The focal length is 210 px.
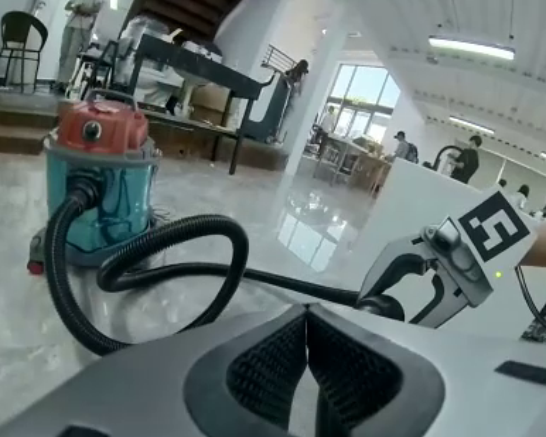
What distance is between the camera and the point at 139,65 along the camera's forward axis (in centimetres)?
110.7

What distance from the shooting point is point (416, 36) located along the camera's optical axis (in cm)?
222.3

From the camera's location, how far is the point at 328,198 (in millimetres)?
2347

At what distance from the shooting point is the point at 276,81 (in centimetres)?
262.7

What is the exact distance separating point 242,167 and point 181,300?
202.9 centimetres

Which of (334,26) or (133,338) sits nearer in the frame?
(133,338)

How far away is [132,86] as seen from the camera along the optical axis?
1.170 meters

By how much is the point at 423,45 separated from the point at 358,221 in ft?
11.156

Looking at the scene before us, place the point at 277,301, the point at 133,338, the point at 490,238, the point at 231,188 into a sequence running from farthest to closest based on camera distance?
the point at 231,188
the point at 277,301
the point at 133,338
the point at 490,238

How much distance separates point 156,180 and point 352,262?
1.217 meters

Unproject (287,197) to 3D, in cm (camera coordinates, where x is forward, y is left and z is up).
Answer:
(187.7, -12.9, 18.7)

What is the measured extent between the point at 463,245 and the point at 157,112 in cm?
195.0

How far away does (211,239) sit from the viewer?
0.897m

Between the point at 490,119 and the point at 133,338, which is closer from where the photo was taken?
the point at 133,338

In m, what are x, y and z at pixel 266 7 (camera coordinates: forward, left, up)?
(1.968, 0.173, 2.618)

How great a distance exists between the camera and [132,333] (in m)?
0.430

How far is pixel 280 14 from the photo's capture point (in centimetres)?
191.7

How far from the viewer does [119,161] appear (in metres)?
0.432

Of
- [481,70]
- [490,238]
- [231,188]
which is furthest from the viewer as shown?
[481,70]

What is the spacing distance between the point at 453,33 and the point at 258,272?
152.99 inches

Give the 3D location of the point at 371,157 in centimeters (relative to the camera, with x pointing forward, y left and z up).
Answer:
(371.9, -188.1, 116.8)

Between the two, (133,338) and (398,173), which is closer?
(133,338)

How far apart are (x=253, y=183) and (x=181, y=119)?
820 mm
